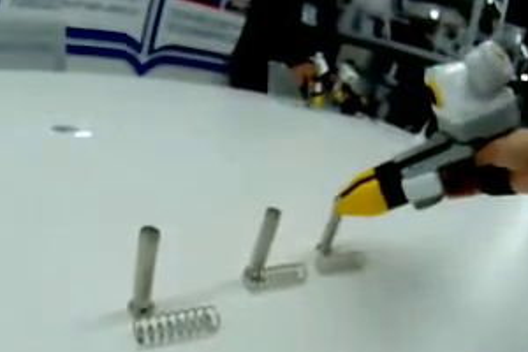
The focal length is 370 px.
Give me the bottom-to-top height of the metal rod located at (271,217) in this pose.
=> 0.056 meters
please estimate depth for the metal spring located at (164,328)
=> 0.205 meters
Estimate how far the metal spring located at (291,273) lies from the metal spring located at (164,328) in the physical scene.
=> 0.122 meters
